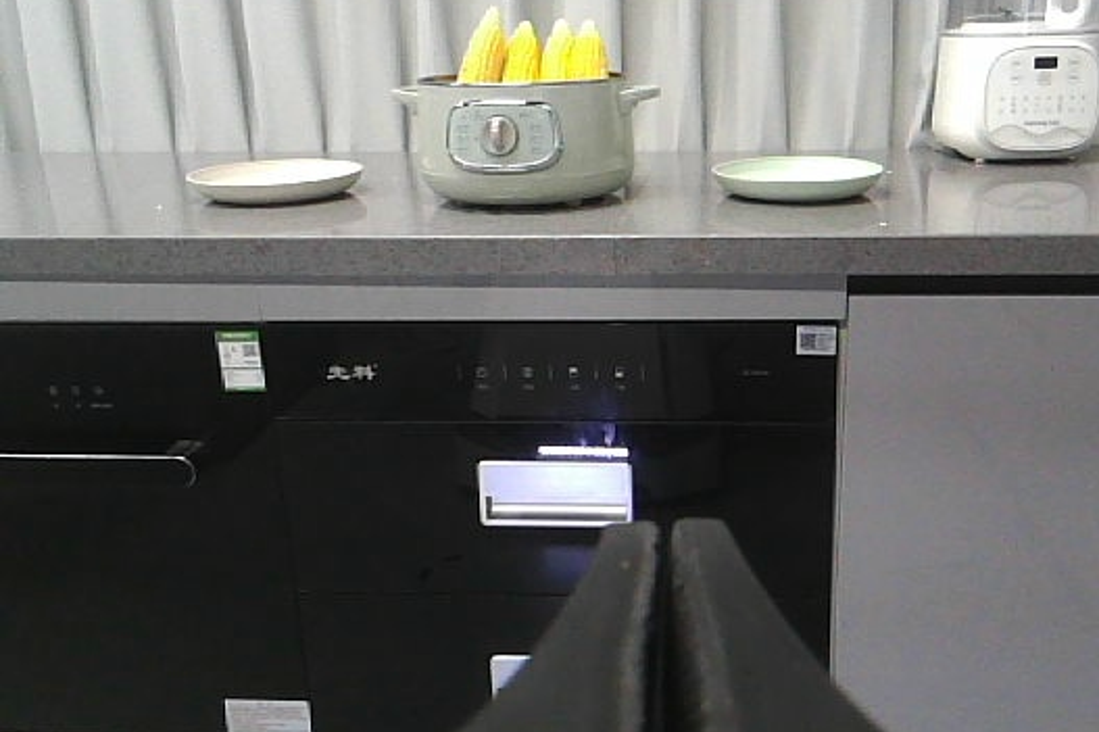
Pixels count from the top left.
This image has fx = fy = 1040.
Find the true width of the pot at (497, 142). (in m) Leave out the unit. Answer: 0.12
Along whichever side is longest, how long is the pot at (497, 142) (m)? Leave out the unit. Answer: 0.23
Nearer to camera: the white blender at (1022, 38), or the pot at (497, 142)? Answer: pot
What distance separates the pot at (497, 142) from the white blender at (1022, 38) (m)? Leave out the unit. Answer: 0.73
